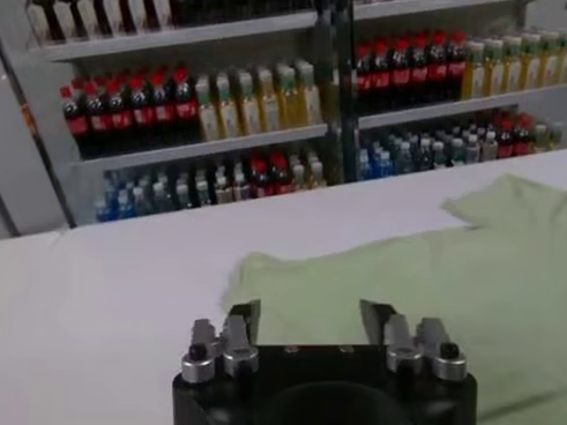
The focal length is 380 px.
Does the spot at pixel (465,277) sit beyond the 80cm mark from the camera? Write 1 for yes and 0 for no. 0
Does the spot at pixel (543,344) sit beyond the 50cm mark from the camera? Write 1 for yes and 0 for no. 0
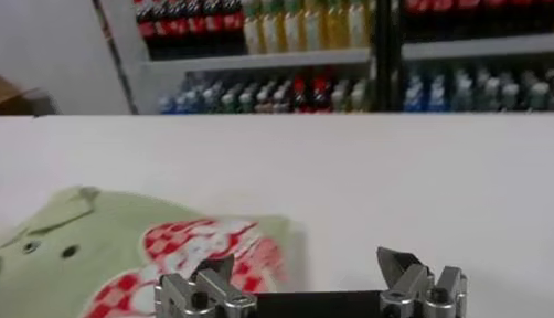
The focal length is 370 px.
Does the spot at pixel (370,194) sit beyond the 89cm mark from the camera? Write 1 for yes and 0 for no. 0
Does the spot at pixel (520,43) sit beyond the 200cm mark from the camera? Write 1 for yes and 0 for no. 0
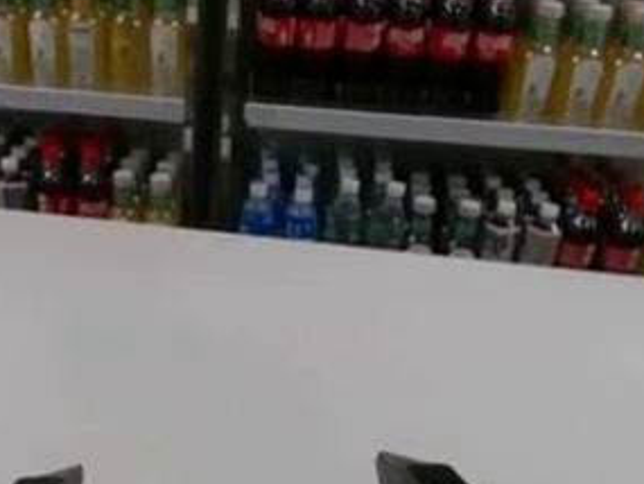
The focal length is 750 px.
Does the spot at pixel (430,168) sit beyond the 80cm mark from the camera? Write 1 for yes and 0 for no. 1
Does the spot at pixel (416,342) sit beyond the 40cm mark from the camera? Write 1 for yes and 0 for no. 1
